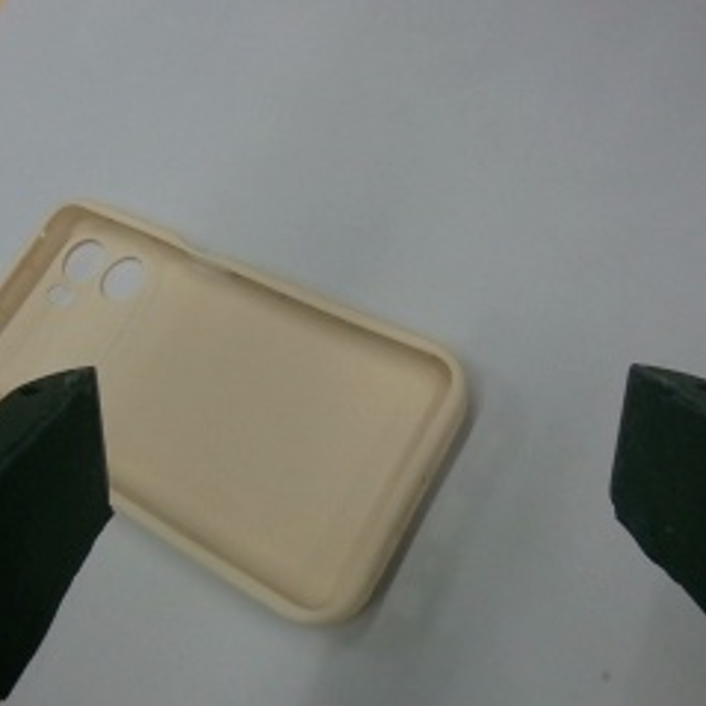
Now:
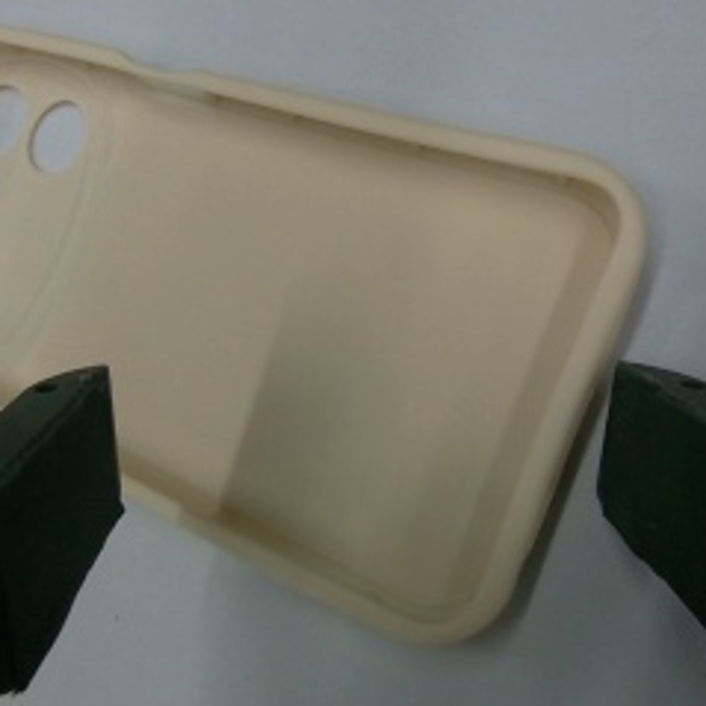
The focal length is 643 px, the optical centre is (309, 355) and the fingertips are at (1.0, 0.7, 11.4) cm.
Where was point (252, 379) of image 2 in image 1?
[221, 451]
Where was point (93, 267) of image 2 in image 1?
[128, 365]
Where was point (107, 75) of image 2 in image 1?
[166, 247]
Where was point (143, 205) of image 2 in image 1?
[171, 331]
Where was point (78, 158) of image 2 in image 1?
[133, 294]
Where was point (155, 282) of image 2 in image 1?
[168, 380]
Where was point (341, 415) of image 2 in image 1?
[276, 479]
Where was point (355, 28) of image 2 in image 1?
[326, 251]
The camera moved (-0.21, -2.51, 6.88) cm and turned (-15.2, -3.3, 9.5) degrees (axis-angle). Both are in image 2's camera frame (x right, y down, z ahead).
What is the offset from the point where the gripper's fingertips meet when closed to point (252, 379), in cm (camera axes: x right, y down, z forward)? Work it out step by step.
Same point in image 1: (221, 451)
Lens distortion: small
Corrected for the turn = (221, 451) rotated by (15.2, 3.3, -9.5) degrees = (262, 290)
Parallax in y = 290 - 379 = -89 px
Pixels from centre = 290 - 355 = -65 px
Depth = (focal length * move down - pixels from centre * move ahead) / parallax = (643 * (-2.51) - (-65) * 6.88) / (-89) = (-1613.93 - (-447.2)) / (-89) = -1166.73 / (-89) = 13.1 cm
Right of the camera = (x - centre x) * depth / focal length = (252 - 309) * 13.1 / 643 = -1.2 cm
Down from the camera = (y - centre y) * depth / focal length = (379 - 355) * 13.1 / 643 = 0.5 cm
From the fingertips = (right, down, depth) - fingertips = (-1.2, 0.5, 13.1) - (1.0, 0.7, 11.4) = (-2.2, -0.2, 1.7) cm
Between the fingers? no
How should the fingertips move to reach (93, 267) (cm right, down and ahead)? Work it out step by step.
Same point in image 1: (128, 365)
Lens distortion: small
Corrected for the turn = (128, 365) rotated by (15.2, 3.3, -9.5) degrees = (153, 220)
Parallax in x = 153 - 93 = 60 px
Pixels from centre = 153 - 309 = -156 px
Depth = (focal length * move right - pixels from centre * move ahead) / parallax = (643 * (-0.21) - (-156) * 6.88) / 60 = (-135.03 - (-1073.28)) / 60 = 938.25 / 60 = 15.6 cm
Right of the camera = (x - centre x) * depth / focal length = (93 - 309) * 15.6 / 643 = -5.2 cm
Down from the camera = (y - centre y) * depth / focal length = (267 - 355) * 15.6 / 643 = -2.1 cm
From the fingertips = (right, down, depth) - fingertips = (-5.2, -2.1, 15.6) - (1.0, 0.7, 11.4) = (-6.2, -2.8, 4.2) cm
Between the fingers? no
